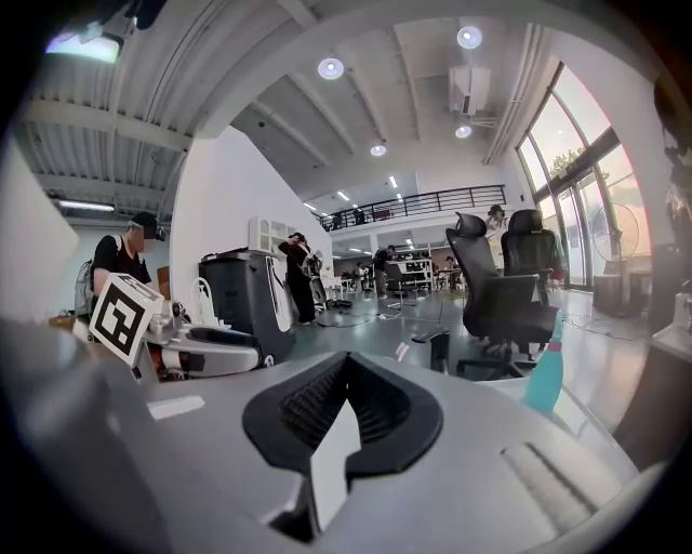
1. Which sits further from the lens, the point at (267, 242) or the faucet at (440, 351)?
the point at (267, 242)
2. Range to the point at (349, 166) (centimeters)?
611.5cm
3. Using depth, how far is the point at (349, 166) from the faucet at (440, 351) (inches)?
294.2in
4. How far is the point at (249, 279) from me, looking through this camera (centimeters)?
119.6cm
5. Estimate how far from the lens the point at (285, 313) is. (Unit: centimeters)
160.7cm
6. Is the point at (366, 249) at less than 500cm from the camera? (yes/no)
no
